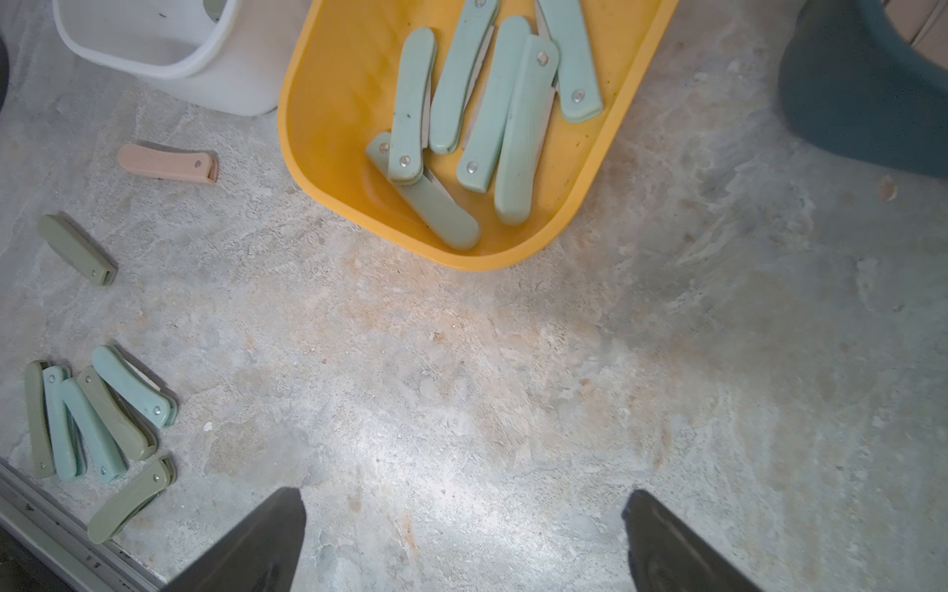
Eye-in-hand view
<question>How far ahead of the fingertips is the peach knife at 166,164, measured along the gripper's pointing direction? A rough figure will do. Tell me briefly.</question>
<answer>About 0.24 m.</answer>
<question>Measure the sideways offset of the olive knife at 77,249 from the jaws. A rough figure will do. Tell me briefly.</question>
<answer>0.36 m to the left or so.</answer>
<question>Is the yellow box at 307,128 still farther away than 0.31 m along the line the tool tip is pointing?</question>
<answer>No</answer>
<question>Find the depth of the olive knife at 77,249. A rough figure will do. Tell me briefly.</question>
<answer>Estimated at 0.31 m.</answer>
<question>Is the closest approach of the TCP's axis to the yellow box at 307,128 within 0.05 m?</question>
<answer>No</answer>
<question>Does the peach knife at 166,164 lie on the left-hand or right-hand side of the gripper? Tell me briefly.</question>
<answer>left</answer>
